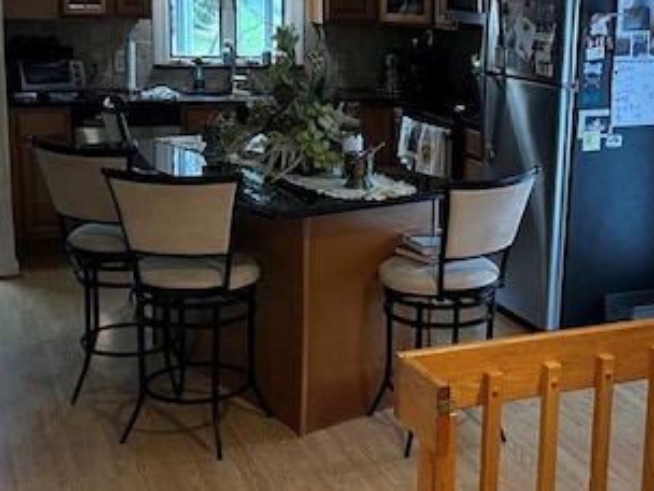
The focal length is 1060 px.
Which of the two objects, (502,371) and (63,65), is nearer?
(502,371)

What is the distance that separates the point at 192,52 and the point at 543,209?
321 cm

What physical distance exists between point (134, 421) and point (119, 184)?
3.21 feet

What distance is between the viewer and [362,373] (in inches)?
165

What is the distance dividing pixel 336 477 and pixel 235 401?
0.76m

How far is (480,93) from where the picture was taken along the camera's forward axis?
5481mm

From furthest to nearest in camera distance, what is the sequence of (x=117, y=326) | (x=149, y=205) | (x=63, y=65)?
(x=63, y=65), (x=117, y=326), (x=149, y=205)

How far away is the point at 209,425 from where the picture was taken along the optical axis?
13.7ft

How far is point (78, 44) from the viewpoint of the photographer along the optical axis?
6887 millimetres

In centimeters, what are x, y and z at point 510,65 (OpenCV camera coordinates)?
(91, -89, 519)

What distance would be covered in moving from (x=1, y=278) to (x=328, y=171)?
2590 millimetres

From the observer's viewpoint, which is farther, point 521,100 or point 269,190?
point 521,100

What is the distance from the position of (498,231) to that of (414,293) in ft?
1.26

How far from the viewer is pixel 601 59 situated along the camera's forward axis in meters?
4.78

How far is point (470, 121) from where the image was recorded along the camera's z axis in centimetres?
590

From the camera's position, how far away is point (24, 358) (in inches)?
194

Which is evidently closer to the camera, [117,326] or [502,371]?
[502,371]

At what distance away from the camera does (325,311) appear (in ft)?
13.2

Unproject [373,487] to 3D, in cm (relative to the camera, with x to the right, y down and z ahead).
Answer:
(16, 83, 369)

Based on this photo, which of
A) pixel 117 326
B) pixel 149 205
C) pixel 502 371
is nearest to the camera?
pixel 502 371

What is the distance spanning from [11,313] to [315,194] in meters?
2.24

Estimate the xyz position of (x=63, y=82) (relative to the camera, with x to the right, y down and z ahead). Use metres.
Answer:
(-1.59, -0.99, 6.69)

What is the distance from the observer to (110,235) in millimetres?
4267
